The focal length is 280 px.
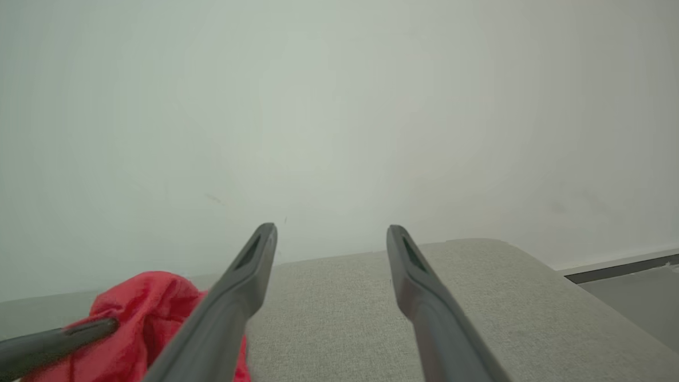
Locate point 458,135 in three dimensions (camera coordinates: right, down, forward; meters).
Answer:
(0.287, -0.134, 0.699)

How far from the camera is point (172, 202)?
0.691 meters

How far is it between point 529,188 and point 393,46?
0.496m

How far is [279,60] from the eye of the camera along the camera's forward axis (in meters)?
0.646

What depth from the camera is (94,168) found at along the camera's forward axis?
26.21 inches

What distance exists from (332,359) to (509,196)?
675mm

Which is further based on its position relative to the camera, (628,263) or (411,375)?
(628,263)

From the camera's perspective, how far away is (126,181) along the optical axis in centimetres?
67.6

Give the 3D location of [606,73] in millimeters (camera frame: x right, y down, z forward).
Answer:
(646, -285, 688)

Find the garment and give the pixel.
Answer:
[142, 307]

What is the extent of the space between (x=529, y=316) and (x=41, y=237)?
1.060 metres

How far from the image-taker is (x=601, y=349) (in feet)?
0.783

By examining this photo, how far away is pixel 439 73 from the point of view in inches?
26.35

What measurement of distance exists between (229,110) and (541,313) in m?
0.676

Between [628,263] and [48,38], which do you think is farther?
[628,263]

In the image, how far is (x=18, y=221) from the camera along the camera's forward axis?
67.9 cm

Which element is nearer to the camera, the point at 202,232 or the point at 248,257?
the point at 248,257

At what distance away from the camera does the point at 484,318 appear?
0.295 metres
